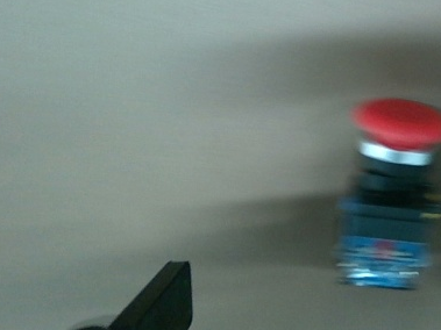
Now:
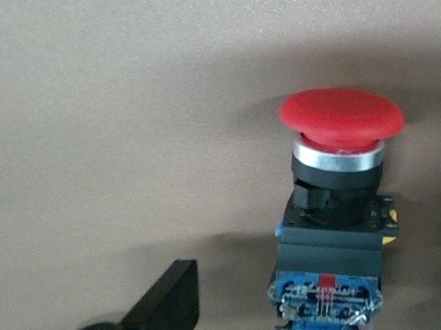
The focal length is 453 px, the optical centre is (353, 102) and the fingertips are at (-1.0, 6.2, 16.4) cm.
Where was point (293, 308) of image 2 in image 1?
[354, 264]
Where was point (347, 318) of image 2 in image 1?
[399, 273]
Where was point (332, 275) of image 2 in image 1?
[389, 240]
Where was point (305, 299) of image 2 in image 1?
[365, 257]
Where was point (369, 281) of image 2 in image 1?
[419, 246]
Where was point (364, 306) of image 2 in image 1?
[414, 264]
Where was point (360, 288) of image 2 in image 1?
[411, 251]
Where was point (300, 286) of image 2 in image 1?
[362, 247]
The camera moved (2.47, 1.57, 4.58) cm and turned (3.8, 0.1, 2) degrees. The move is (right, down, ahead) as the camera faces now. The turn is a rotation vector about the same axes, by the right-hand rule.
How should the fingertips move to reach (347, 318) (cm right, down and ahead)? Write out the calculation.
Same point in image 1: (399, 273)
Lens distortion: small
With the camera's turn undone = (399, 273) rotated by (-3.8, -0.1, -2) degrees = (406, 306)
Parallax in x = 406 - 347 = 59 px
Pixels from centre = 406 - 353 = 53 px
Depth = (focal length * move right - pixels from centre * move ahead) / parallax = (453 * 2.47 - 53 * 4.58) / 59 = (1118.91 - 242.74) / 59 = 876.17 / 59 = 14.9 cm
Right of the camera = (x - centre x) * depth / focal length = (347 - 353) * 14.9 / 453 = -0.2 cm
Down from the camera = (y - centre y) * depth / focal length = (318 - 102) * 14.9 / 453 = 7.1 cm
From the fingertips = (right, down, depth) - fingertips = (-0.2, 7.1, 14.9) - (-1.0, 6.2, 16.4) = (0.8, 0.9, -1.5) cm
If I closed now, would that point be between the fingertips? yes
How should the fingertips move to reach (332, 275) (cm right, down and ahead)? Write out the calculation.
Same point in image 1: (389, 240)
Lens distortion: small
With the camera's turn undone = (389, 240) rotated by (-3.8, -0.1, -2) degrees = (394, 272)
Parallax in x = 394 - 332 = 62 px
Pixels from centre = 394 - 353 = 41 px
Depth = (focal length * move right - pixels from centre * move ahead) / parallax = (453 * 2.47 - 41 * 4.58) / 62 = (1118.91 - 187.78) / 62 = 931.13 / 62 = 15.0 cm
Right of the camera = (x - centre x) * depth / focal length = (332 - 353) * 15.0 / 453 = -0.7 cm
Down from the camera = (y - centre y) * depth / focal length = (275 - 102) * 15.0 / 453 = 5.7 cm
From the fingertips = (right, down, depth) - fingertips = (-0.7, 5.7, 15.0) - (-1.0, 6.2, 16.4) = (0.3, -0.5, -1.4) cm
If I closed now, would that point be between the fingertips? yes
